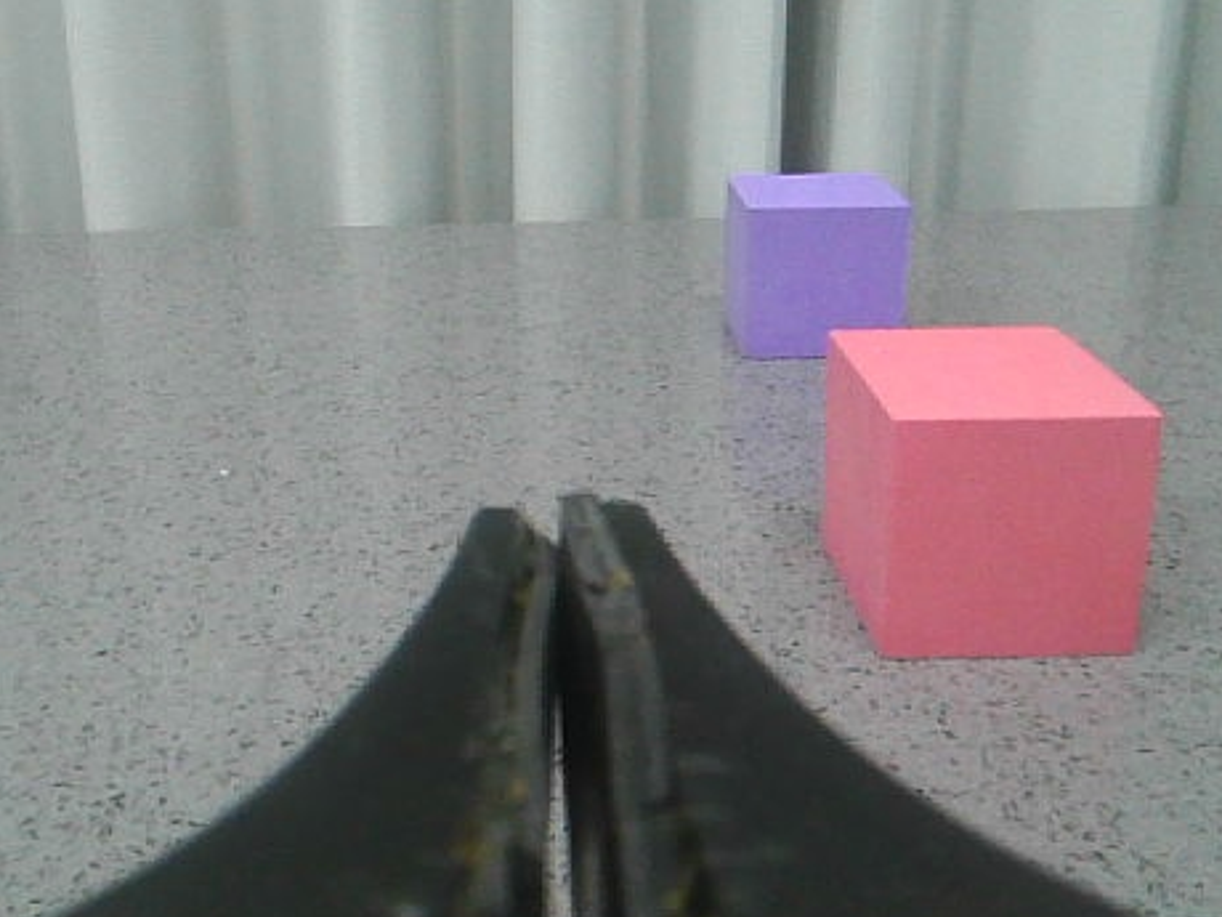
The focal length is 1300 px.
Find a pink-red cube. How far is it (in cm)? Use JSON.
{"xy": [989, 487], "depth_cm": 29.0}
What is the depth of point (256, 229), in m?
0.702
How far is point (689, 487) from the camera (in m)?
0.389
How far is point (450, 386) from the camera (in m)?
0.473
